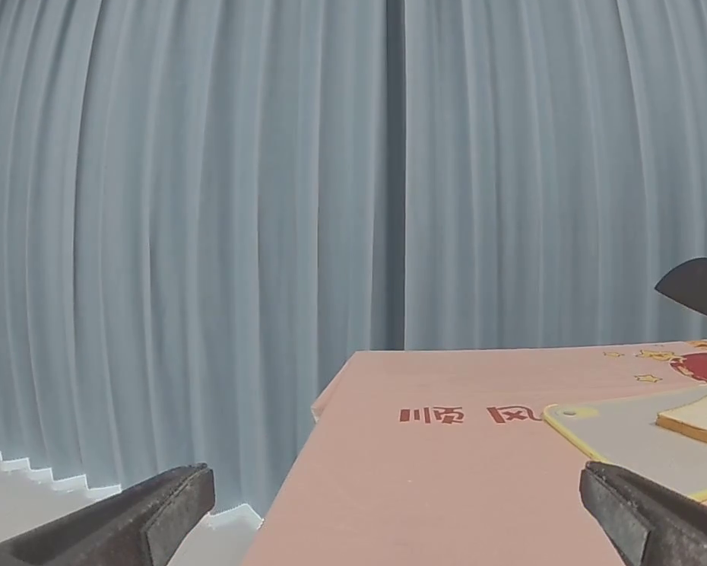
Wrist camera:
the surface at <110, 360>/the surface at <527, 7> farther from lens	the surface at <110, 360>
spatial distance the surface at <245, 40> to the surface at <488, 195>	95.9 centimetres
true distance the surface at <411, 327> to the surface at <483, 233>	35.1 centimetres
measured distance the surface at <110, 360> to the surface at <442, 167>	131.9 centimetres
